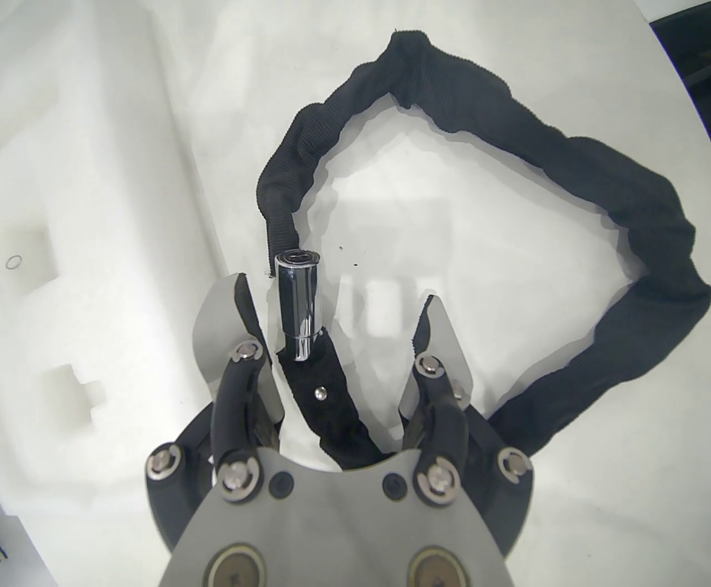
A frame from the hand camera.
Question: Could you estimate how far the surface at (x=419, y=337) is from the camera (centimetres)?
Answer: 11.0cm from the camera.

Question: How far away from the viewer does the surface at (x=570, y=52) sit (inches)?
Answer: Looks like 4.7in.

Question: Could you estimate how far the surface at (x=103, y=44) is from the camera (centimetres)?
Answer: It's 12.7cm away.

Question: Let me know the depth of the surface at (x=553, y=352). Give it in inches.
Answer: It's roughly 5.1in from the lens.

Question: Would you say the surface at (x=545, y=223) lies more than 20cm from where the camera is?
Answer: No.

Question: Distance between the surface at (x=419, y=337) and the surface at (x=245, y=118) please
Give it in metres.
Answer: That's roughly 0.156m.

